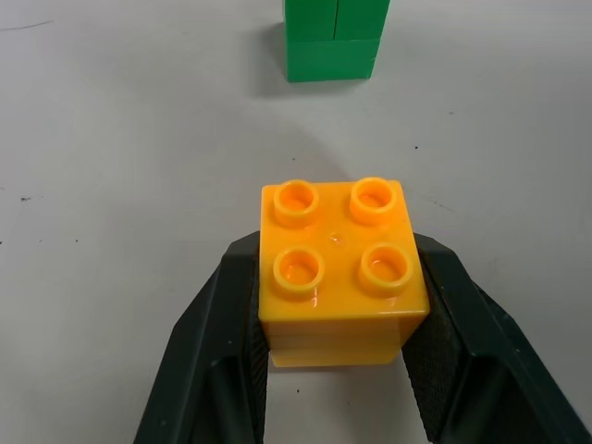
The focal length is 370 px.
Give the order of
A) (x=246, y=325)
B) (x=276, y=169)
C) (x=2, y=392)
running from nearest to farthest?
1. (x=246, y=325)
2. (x=2, y=392)
3. (x=276, y=169)

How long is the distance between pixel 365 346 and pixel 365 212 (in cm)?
3.0

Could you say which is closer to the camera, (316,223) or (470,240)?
(316,223)

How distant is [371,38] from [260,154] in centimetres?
5.4

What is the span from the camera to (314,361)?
9.0cm

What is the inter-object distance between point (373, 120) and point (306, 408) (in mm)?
96

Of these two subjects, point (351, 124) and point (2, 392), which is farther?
point (351, 124)

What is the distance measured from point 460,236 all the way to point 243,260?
0.065 m

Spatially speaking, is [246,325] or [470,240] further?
[470,240]

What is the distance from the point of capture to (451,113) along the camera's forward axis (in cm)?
13.0

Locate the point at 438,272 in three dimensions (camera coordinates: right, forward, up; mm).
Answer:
(28, 72, -10)

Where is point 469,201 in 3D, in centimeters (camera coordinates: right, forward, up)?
(5.3, 11.2, 0.7)

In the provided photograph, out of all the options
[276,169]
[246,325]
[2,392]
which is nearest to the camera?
[246,325]

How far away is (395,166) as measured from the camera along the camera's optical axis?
12.1cm

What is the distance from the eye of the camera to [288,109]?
13.4 cm

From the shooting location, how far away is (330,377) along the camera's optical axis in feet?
0.277

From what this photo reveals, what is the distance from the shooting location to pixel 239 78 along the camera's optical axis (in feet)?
0.463

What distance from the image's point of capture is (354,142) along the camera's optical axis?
12.7cm

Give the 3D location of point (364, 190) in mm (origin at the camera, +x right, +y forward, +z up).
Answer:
(15, 81, 8)

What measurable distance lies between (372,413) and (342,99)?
0.104 meters

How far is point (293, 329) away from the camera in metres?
0.071

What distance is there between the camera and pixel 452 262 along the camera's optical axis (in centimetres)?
7.5

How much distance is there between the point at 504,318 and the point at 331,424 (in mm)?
44
